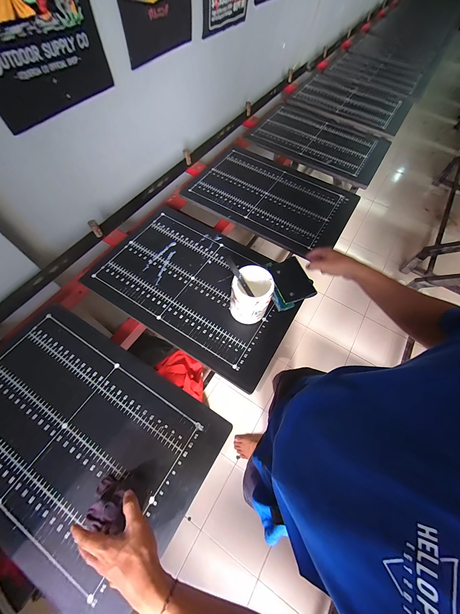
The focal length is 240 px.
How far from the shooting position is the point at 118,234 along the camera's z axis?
830mm

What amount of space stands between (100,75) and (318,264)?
79.4 cm

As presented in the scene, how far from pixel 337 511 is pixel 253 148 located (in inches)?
49.73

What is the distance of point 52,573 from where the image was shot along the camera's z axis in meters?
0.426

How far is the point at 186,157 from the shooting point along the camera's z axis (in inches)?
38.71

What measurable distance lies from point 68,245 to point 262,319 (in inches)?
27.00

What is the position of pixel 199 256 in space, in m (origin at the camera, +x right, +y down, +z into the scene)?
(-0.098, -0.164, 0.772)

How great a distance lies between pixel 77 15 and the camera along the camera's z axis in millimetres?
552

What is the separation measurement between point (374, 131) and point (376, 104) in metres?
0.208

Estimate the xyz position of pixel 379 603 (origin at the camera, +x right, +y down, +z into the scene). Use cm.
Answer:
(11.3, 22.3, 17.8)

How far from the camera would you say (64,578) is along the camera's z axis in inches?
16.72

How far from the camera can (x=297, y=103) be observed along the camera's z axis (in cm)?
129.6

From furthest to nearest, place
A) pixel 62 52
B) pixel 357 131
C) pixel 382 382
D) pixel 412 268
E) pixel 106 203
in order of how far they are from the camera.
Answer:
pixel 412 268 → pixel 357 131 → pixel 106 203 → pixel 62 52 → pixel 382 382

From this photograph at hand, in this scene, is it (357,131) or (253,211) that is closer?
(253,211)

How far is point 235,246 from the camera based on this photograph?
801mm

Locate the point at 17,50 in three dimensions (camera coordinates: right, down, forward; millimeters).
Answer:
(-446, -536, 495)

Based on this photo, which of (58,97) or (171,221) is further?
(171,221)

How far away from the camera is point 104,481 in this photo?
19.11 inches

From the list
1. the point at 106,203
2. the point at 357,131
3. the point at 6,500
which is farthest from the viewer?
the point at 357,131

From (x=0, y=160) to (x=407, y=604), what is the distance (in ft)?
3.474

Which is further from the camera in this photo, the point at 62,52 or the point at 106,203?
the point at 106,203

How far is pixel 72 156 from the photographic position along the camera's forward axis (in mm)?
749

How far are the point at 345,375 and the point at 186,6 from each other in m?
1.199
